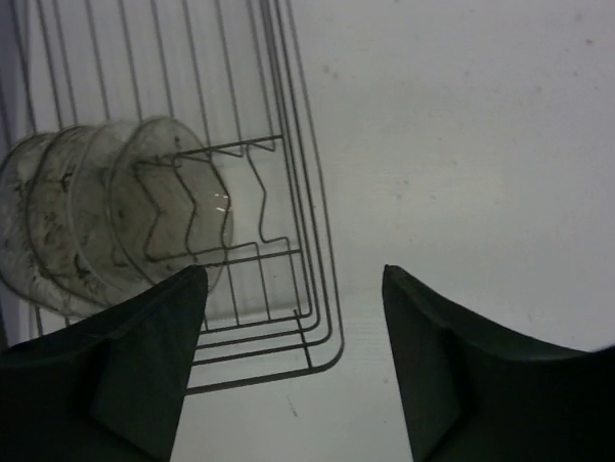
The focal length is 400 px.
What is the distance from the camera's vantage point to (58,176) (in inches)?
11.34

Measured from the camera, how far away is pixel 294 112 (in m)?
0.397

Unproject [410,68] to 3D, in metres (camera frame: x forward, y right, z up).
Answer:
(0.399, 0.104, 0.163)

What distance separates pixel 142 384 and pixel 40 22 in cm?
44.9

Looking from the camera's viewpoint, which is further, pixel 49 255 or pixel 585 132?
pixel 585 132

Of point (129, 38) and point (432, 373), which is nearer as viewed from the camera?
point (432, 373)

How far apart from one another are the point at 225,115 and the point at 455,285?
0.285 metres

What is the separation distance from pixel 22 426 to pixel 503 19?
1.583ft

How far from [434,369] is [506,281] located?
1.173 feet

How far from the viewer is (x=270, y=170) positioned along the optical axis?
0.397 m

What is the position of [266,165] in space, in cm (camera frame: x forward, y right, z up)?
(39.7, -4.0, 6.5)

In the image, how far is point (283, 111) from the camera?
395mm

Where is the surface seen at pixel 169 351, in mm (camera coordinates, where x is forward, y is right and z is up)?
(109, -38, -33)

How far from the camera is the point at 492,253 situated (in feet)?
1.309

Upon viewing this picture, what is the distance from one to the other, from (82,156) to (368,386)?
0.326m

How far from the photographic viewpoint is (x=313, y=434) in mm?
398

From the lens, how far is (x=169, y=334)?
10.9 cm

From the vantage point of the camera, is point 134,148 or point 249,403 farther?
point 249,403

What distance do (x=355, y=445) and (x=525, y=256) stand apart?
255 millimetres

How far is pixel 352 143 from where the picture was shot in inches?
15.69

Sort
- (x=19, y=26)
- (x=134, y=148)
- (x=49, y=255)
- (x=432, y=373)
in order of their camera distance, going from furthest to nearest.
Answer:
(x=19, y=26) > (x=134, y=148) > (x=49, y=255) > (x=432, y=373)

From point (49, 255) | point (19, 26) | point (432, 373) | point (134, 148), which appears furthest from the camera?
point (19, 26)

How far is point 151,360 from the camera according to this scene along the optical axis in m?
0.098
